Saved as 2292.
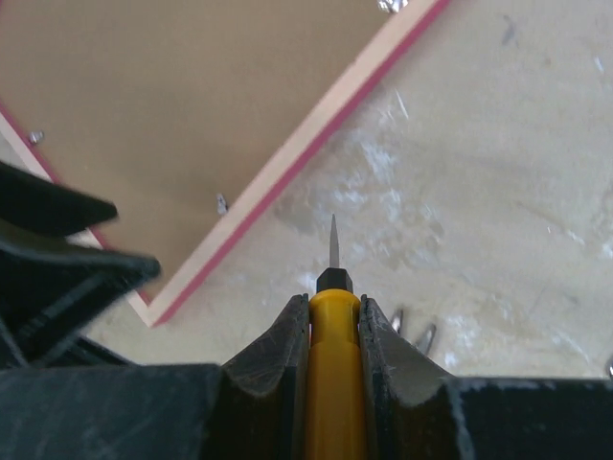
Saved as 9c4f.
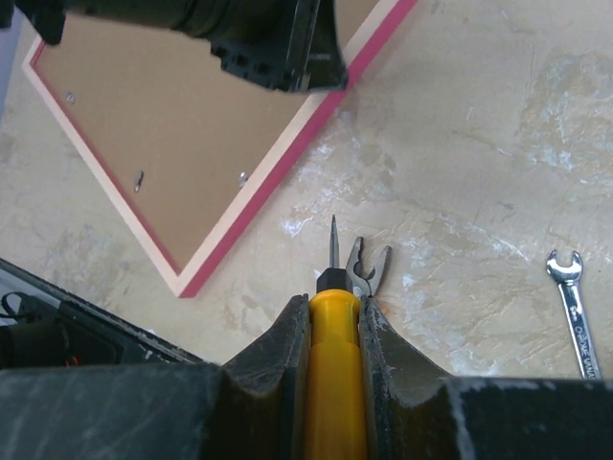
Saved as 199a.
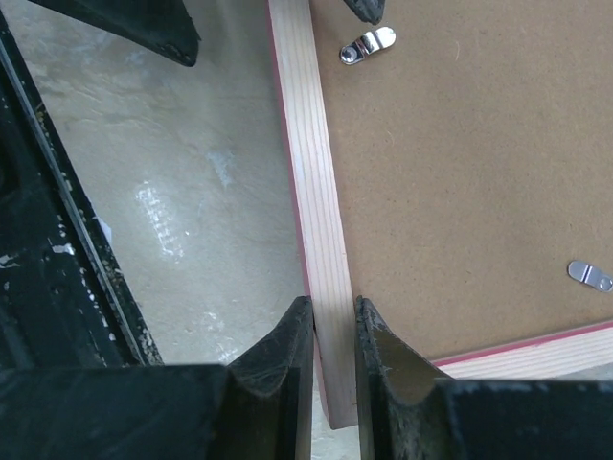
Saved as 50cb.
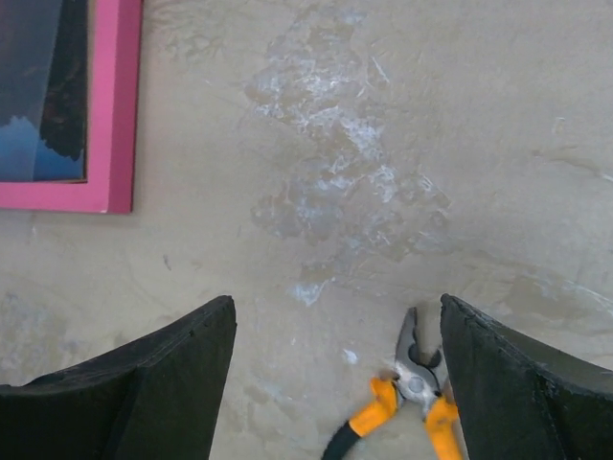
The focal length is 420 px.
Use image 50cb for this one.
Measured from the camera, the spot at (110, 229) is 13 inches away.
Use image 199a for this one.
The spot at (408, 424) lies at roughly 2 inches from the camera.
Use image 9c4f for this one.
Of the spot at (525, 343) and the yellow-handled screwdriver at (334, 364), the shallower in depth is the yellow-handled screwdriver at (334, 364).
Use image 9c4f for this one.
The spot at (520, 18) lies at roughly 11 inches from the camera.
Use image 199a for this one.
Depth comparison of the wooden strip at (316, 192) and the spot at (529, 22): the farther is the spot at (529, 22).
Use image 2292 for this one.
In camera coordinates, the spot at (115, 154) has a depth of 15 inches.
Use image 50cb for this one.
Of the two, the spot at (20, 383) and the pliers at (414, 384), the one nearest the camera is the pliers at (414, 384).
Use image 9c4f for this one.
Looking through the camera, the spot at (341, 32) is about 14 inches away.
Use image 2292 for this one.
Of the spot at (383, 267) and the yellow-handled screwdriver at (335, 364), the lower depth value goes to the yellow-handled screwdriver at (335, 364).
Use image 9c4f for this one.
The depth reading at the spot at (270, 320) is 14 inches.
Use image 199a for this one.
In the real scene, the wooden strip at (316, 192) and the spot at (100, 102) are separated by 5 inches, point to point.
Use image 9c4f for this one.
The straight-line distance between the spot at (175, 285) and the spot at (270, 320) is 4 inches.
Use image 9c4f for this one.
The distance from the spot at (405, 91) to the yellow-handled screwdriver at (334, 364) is 10 inches.
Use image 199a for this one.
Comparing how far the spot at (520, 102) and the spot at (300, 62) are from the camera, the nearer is the spot at (300, 62).
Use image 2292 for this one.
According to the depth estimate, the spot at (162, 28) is 13 inches from the camera.
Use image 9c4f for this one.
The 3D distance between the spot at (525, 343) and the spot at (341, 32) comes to 11 inches.
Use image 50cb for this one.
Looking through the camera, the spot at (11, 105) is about 15 inches away.
